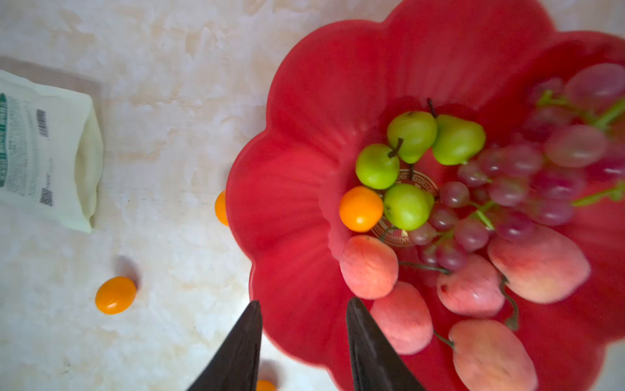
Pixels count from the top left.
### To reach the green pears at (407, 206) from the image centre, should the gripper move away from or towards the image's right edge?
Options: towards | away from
towards

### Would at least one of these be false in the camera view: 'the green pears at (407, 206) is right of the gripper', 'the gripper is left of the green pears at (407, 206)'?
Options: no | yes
no

